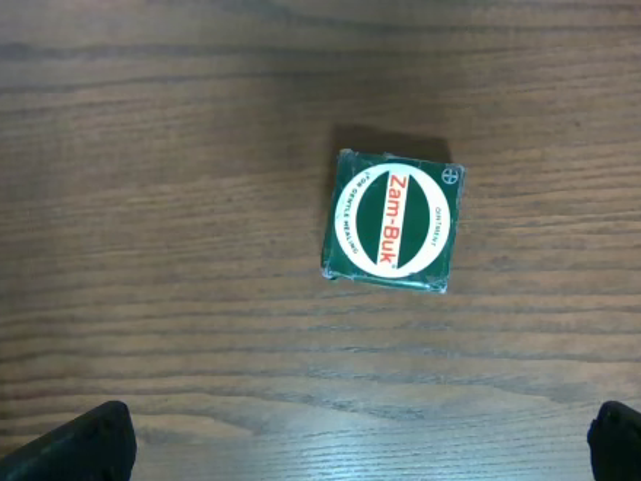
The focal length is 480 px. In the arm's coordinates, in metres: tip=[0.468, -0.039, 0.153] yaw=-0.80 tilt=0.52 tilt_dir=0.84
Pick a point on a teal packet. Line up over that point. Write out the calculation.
Teal packet: pixel (391, 232)
Spot straight below the gripper: (366, 342)
Error right in the image ≈ 0.013 m
Error up in the image ≈ 0.056 m
Image right, in the arm's axes = (cos(yaw), sin(yaw)) = (cos(-0.80), sin(-0.80)) = (0.697, -0.717)
Image up, in the arm's axes = (-sin(yaw), cos(yaw)) = (0.717, 0.697)
Move = error right × image right + error up × image up = 0.013 × (0.697, -0.717) + 0.056 × (0.717, 0.697) = (0.049, 0.030) m
New position = tip + move = (0.468, -0.039) + (0.049, 0.030) = (0.517, -0.009) m
Distance to move = √(0.049² + 0.030²) = 0.057 m
Lined up to begin with (within 0.02 m)? 0.057 ≥ 0.02, so no
